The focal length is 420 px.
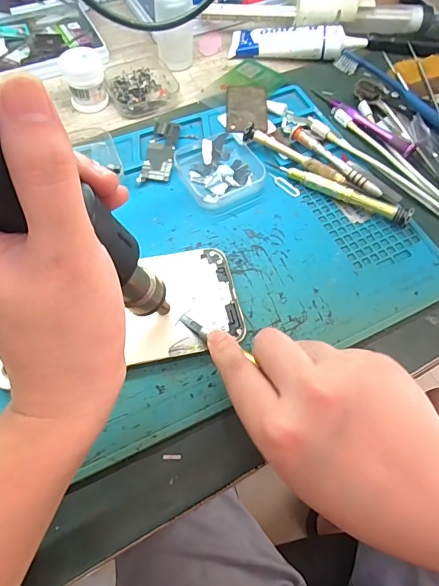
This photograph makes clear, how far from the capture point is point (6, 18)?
0.431 metres

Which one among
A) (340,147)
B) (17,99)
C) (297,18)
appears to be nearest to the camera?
(17,99)

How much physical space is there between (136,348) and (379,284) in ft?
0.594

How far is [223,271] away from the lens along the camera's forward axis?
0.301m

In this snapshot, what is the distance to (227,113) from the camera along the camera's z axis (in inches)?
15.02

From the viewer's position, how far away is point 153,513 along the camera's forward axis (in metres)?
0.235

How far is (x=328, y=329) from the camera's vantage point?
290mm

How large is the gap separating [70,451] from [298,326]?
0.561 feet

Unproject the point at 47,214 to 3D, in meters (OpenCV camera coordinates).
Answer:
(-0.058, -0.027, 0.142)

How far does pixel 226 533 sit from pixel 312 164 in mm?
359

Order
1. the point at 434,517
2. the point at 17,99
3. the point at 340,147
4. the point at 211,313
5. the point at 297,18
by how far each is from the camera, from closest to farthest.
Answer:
the point at 17,99, the point at 434,517, the point at 211,313, the point at 340,147, the point at 297,18

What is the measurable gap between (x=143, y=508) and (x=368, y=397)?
14.3 cm

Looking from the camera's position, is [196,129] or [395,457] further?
[196,129]

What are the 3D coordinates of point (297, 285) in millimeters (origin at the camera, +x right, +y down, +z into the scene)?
(57, -6, 307)

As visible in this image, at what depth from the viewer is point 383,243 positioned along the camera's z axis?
330 millimetres

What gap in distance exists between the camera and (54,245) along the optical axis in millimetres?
146

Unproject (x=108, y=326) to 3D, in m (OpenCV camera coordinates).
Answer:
(-0.044, 0.013, 0.166)

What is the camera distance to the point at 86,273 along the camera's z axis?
15.5 centimetres

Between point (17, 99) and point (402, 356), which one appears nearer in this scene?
point (17, 99)

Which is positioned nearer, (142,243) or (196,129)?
(142,243)

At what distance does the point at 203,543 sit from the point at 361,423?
308 mm

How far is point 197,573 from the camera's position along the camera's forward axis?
15.64 inches

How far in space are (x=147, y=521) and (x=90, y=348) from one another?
0.417 feet
